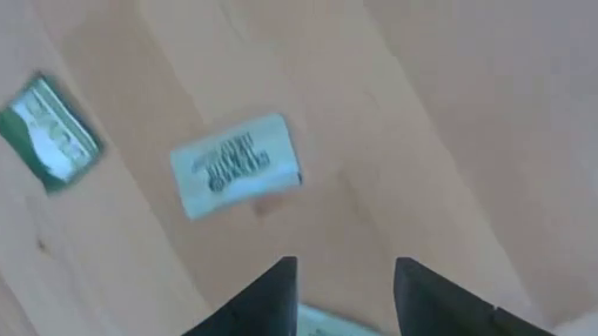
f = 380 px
Q1. Reading the scene right to left like a line of text, which comes first, the green packet at (56, 146) or the small pale packet at (234, 166)? Answer in JSON.
A1. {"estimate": "the small pale packet"}

Q2. Which way, left or right in the camera view, would the small pale packet at (234, 166) need to slide to close the horizontal gap with the green packet at (56, 146)? Answer in JSON.
A2. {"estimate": "left"}

